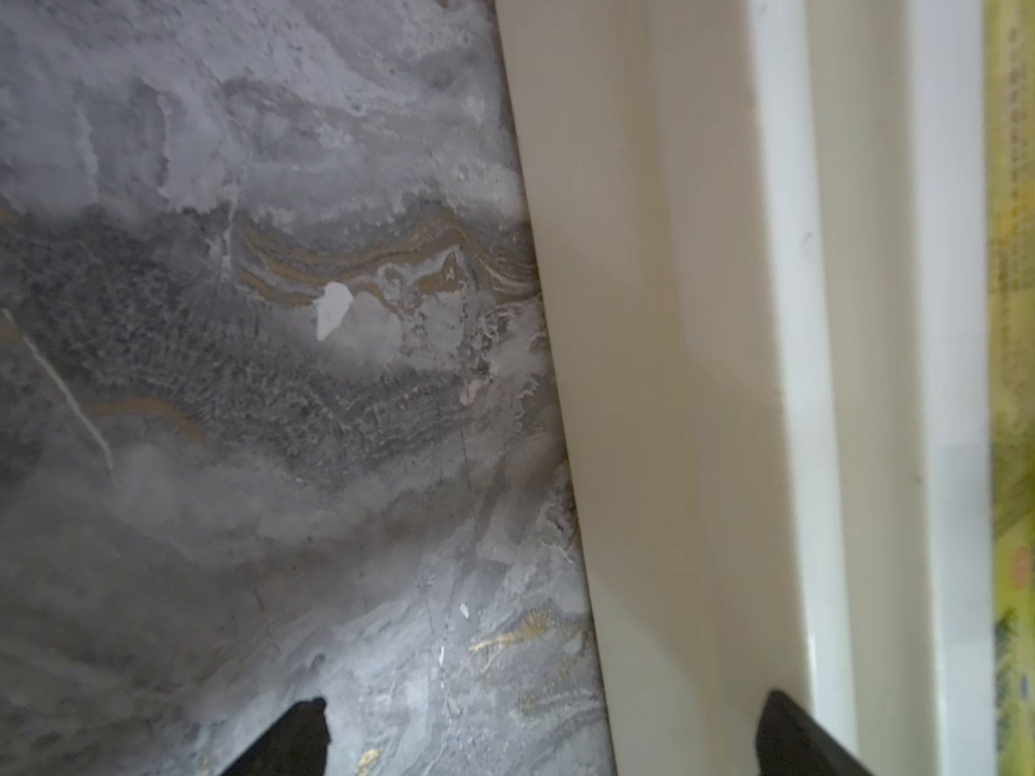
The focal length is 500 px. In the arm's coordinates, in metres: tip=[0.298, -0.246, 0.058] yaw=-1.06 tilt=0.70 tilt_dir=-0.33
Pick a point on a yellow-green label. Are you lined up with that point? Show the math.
Yellow-green label: at (1019, 49)
Where the gripper would land if lowered straight down: (453, 635)
Error right in the image ≈ 0.061 m
Error up in the image ≈ 0.109 m
Image right, in the arm's axes = (cos(yaw), sin(yaw)) = (cos(-1.06), sin(-1.06)) = (0.489, -0.872)
Image up, in the arm's axes = (-sin(yaw), cos(yaw)) = (0.872, 0.489)
Move = error right × image right + error up × image up = 0.061 × (0.489, -0.872) + 0.109 × (0.872, 0.489) = (0.125, 0.000) m
Goal = tip + move = (0.298, -0.246) + (0.125, 0.000) = (0.423, -0.246) m
Length of the move = √(0.125² + 0.000²) = 0.125 m
Lined up (within 0.02 m)? 0.125 ≥ 0.02, so no
